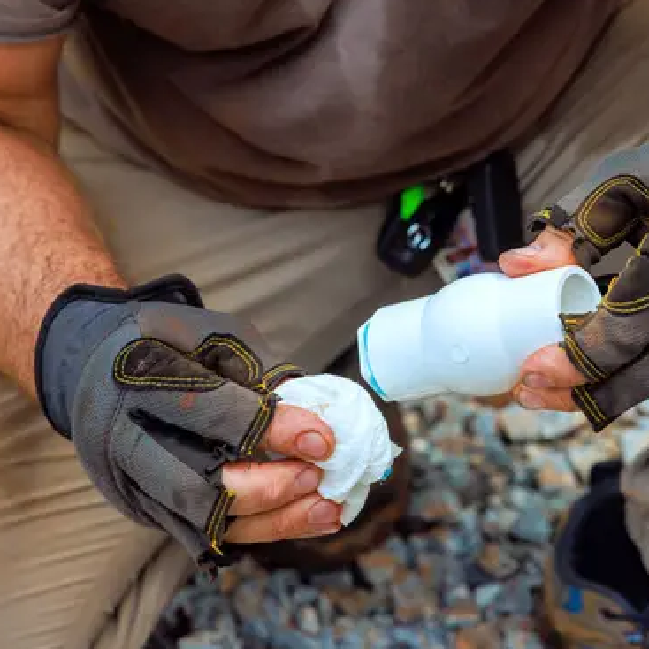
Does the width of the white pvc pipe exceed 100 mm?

No

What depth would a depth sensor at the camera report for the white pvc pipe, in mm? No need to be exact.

703

